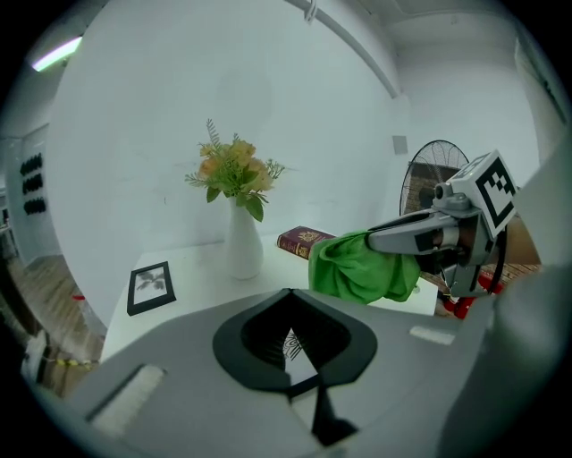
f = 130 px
1. distance from camera to the spot at (305, 164)?
A: 59 centimetres
B: 41 centimetres
A
2. Is the spot at (238, 224) less than 50 centimetres away from where the picture was taken?
A: No
B: Yes
B
3. nearer the camera? the spot at (198, 139) or the spot at (327, 184)
A: the spot at (327, 184)
B: the spot at (198, 139)
B
4. Calculate the distance from the spot at (315, 272) to the spot at (305, 164).
A: 54 centimetres
B: 15 centimetres
C: 23 centimetres
D: 35 centimetres
A
5. Order the spot at (290, 133) and the spot at (221, 273) by distance to the camera: which is closest?
A: the spot at (290, 133)
B: the spot at (221, 273)
B
6. the depth at the spot at (315, 272)?
A: 5 centimetres
B: 19 centimetres
C: 10 centimetres
B
